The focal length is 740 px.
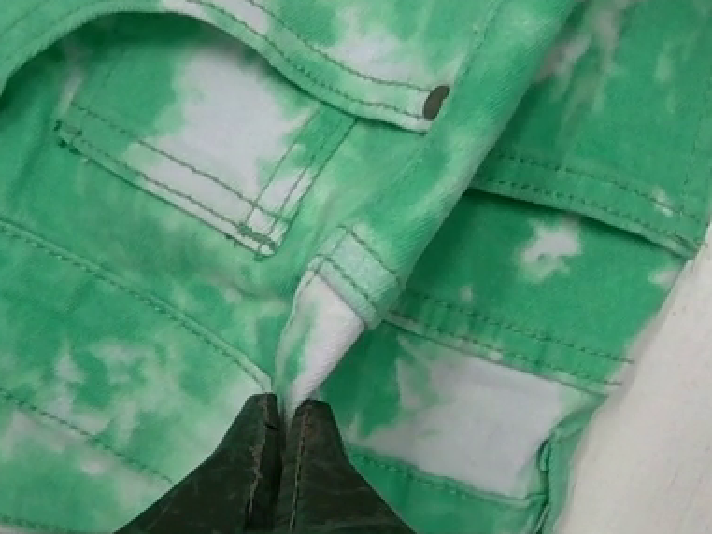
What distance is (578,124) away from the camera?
182mm

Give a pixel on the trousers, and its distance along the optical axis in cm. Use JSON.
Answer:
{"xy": [111, 238], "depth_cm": 18.6}

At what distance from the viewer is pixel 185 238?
0.181m

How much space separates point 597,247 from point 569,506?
0.075 m

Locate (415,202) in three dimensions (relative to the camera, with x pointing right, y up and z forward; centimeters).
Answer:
(1.2, 1.3, 15.1)

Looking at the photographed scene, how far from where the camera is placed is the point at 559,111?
18.3cm

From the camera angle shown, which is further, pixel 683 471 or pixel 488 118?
pixel 683 471

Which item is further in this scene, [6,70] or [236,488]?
[6,70]

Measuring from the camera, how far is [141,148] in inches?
7.18

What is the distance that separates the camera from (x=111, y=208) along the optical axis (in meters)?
0.185

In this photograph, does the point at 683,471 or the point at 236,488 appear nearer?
the point at 236,488

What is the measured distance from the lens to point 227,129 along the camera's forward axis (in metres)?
0.181

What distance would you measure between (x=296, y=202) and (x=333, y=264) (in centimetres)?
3.5

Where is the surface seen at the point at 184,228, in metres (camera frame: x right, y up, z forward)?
(-0.042, 0.009, 0.181)

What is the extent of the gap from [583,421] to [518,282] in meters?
0.040

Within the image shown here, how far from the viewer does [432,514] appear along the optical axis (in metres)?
0.188

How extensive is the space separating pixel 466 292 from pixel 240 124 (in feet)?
0.230

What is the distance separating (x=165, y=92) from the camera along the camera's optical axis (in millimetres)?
183
